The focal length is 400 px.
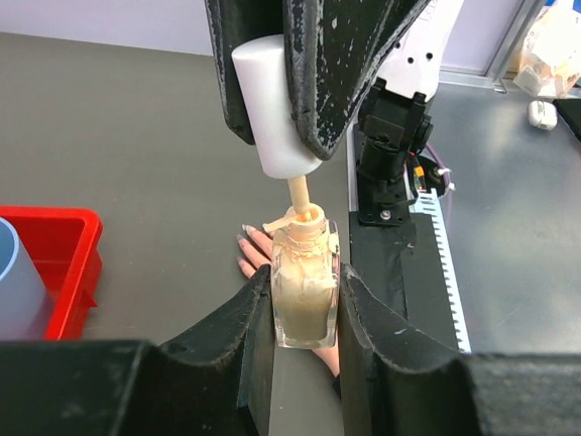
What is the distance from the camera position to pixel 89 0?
69.8 centimetres

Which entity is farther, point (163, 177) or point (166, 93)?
point (166, 93)

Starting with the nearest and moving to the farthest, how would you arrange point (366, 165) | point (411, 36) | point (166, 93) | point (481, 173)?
point (411, 36) → point (366, 165) → point (481, 173) → point (166, 93)

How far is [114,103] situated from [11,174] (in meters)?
0.182

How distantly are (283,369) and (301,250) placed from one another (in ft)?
1.033

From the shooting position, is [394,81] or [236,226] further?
[236,226]

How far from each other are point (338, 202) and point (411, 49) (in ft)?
0.686

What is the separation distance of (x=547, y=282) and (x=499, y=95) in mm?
404

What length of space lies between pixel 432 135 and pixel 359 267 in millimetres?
295

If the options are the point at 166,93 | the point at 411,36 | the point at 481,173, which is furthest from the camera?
the point at 166,93

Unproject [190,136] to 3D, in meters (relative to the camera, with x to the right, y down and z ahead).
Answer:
(-0.148, -0.120, 0.591)

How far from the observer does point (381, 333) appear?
0.084m

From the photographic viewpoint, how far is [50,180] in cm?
52.0

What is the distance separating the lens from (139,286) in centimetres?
43.8

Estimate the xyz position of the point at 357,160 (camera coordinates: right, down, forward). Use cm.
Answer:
(9.7, -8.2, 56.7)

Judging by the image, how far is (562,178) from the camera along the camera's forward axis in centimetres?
59.7

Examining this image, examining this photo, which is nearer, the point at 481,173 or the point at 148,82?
the point at 481,173

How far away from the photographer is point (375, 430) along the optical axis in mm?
60

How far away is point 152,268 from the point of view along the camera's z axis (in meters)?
0.452

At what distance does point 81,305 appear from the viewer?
38.8 centimetres

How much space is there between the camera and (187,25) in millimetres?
719

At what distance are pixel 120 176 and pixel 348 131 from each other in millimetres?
343

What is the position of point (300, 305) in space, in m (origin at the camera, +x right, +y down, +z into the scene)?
(0.003, 0.025, 0.114)
